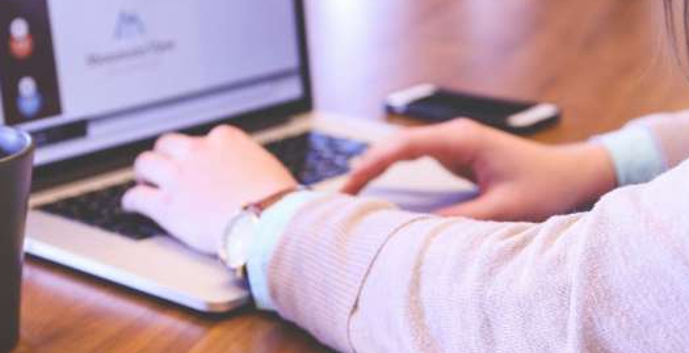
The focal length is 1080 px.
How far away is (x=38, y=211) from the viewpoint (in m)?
0.87

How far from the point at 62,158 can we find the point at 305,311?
1.16ft

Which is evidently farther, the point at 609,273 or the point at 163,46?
the point at 163,46

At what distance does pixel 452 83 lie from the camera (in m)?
1.34

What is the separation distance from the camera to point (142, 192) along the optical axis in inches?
32.8

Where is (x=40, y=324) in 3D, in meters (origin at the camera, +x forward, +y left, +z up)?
(0.70, 0.20, -0.10)

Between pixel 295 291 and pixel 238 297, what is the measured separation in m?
0.05

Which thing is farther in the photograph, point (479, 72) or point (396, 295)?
point (479, 72)

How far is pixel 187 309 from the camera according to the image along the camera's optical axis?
0.74 meters

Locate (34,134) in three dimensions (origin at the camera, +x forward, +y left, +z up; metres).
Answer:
(0.93, 0.27, 0.04)

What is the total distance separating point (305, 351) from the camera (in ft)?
2.26

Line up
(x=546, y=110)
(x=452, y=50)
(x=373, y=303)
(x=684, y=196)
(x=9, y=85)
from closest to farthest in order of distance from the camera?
(x=684, y=196) < (x=373, y=303) < (x=9, y=85) < (x=546, y=110) < (x=452, y=50)

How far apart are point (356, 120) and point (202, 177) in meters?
0.37

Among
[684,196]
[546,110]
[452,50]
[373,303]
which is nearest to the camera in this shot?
[684,196]

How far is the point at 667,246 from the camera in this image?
0.55m

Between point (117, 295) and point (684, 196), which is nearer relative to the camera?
point (684, 196)

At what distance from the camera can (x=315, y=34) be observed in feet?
5.11

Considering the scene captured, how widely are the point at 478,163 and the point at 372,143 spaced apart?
0.18 meters

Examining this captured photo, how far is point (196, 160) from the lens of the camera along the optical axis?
827 millimetres

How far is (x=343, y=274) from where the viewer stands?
677 millimetres

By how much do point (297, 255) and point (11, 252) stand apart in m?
0.18

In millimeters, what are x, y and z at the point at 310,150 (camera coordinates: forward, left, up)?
(1043, 33, 25)

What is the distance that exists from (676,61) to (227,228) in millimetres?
331
